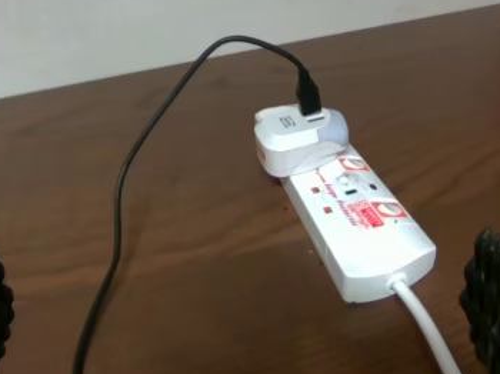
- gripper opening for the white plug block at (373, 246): 2.5 inches
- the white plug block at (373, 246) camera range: 11.1 inches
